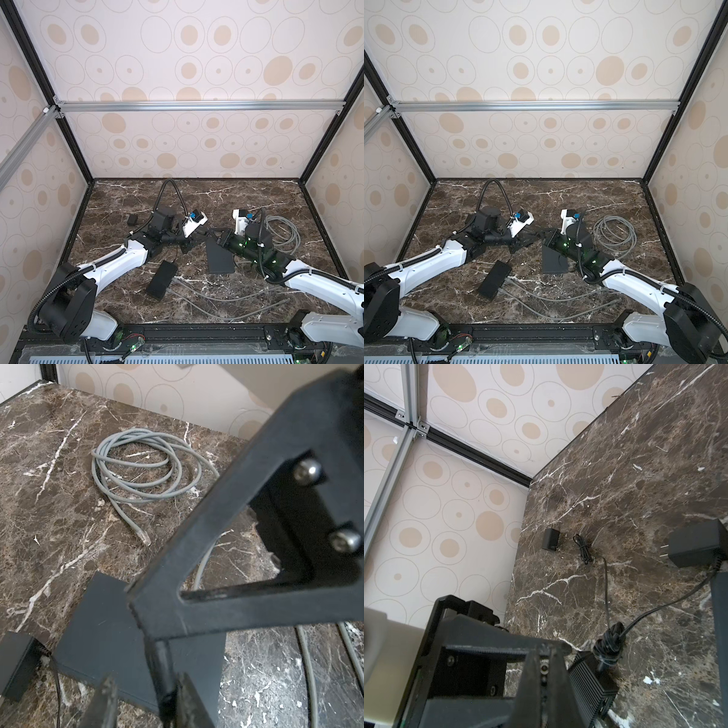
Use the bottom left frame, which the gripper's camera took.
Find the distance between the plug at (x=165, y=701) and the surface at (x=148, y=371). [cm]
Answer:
66.7
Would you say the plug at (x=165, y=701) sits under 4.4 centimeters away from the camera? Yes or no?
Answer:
no
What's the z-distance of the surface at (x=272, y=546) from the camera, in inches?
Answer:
4.3
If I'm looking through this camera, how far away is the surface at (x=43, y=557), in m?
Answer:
0.307
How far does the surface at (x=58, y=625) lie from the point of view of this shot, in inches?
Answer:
10.4
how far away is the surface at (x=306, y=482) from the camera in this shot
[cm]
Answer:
8.0
